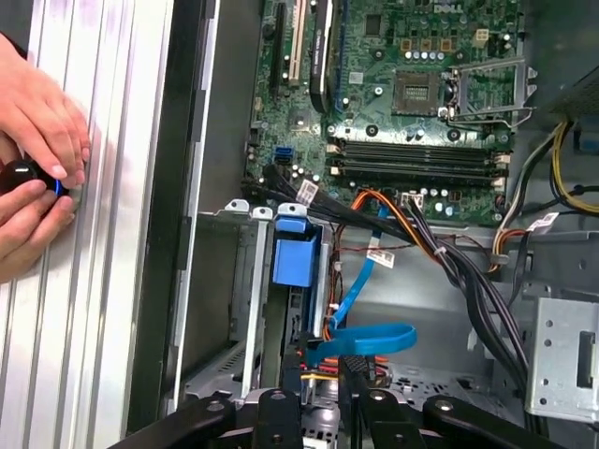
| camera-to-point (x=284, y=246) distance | 22.0 centimetres |
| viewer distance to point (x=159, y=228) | 21.5 centimetres |
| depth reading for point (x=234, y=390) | 23.9 centimetres |
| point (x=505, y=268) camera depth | 30.8 centimetres |
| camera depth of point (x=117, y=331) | 40.7 centimetres |
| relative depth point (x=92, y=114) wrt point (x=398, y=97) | 7.5 centimetres |
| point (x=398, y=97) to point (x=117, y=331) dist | 38.3 centimetres |
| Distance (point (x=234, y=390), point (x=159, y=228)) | 11.4 centimetres |
